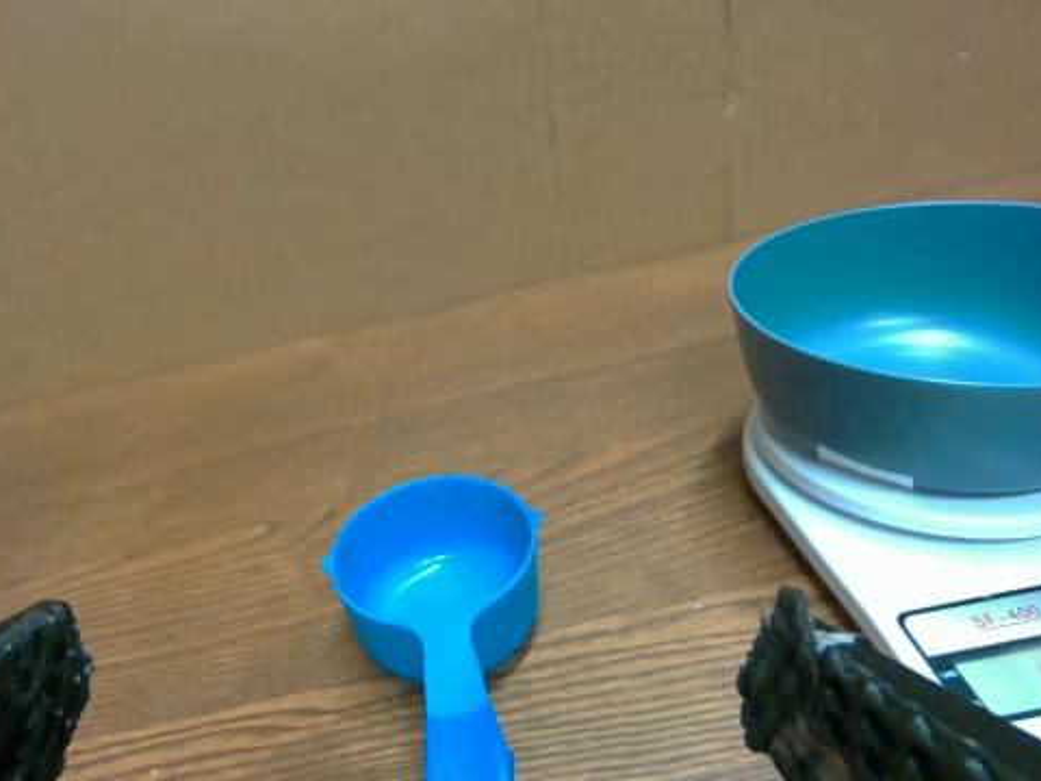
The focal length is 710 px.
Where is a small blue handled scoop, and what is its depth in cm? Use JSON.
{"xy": [439, 584], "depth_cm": 32.8}
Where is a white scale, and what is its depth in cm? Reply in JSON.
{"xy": [1035, 638], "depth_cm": 23.3}
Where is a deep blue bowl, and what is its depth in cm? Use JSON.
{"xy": [937, 350], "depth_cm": 34.2}
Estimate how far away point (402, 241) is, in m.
0.594
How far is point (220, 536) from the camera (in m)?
0.404
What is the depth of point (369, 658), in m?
0.309
